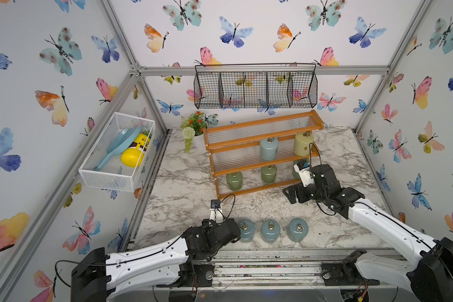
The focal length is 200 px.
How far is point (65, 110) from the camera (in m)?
0.639
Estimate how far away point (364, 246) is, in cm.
82.4
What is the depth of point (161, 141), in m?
1.245
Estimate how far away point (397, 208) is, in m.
0.962
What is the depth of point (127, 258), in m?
0.473
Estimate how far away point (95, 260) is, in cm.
45.0
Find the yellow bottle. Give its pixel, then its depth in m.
(133, 157), 0.710 m
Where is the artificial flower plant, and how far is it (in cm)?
(194, 124), 105.3 cm
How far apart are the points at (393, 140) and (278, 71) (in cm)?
63.6
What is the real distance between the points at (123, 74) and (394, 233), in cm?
113.5
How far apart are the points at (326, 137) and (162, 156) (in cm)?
94.7
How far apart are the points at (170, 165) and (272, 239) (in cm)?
64.4
